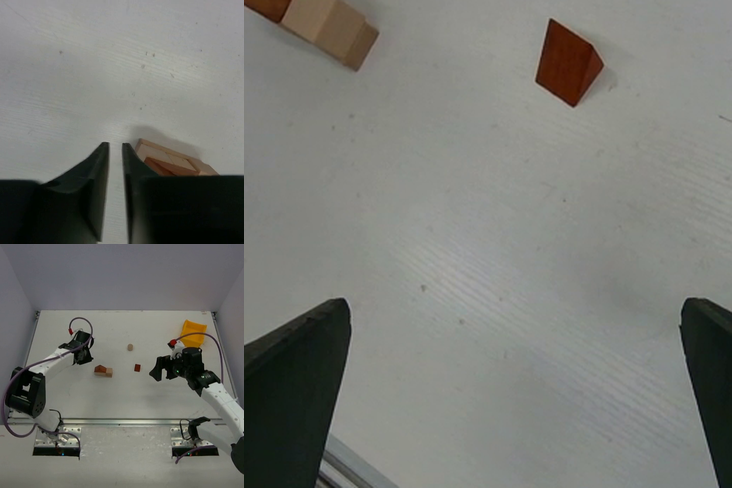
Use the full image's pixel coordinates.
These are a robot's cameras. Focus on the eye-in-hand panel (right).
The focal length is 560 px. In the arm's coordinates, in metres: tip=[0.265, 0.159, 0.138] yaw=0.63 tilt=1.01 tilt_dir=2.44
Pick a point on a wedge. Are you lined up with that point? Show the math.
Wedge: at (566, 62)
Spot straight below the gripper: (621, 293)
Offset right in the picture ≈ -0.024 m
Offset up in the picture ≈ 0.120 m
Picture right, in the arm's axes = (cos(yaw), sin(yaw)) = (cos(0.63), sin(0.63)) = (0.808, 0.589)
Picture up, in the arm's axes = (-sin(yaw), cos(yaw)) = (-0.589, 0.808)
Move = offset right × picture right + offset up × picture up = -0.024 × (0.808, 0.589) + 0.120 × (-0.589, 0.808) = (-0.090, 0.083) m
Target = tip + move = (0.265, 0.159) + (-0.090, 0.083) = (0.175, 0.242) m
Distance to move = √((-0.090)² + 0.083²) = 0.122 m
Lined up (within 0.02 m)? 0.122 ≥ 0.02, so no
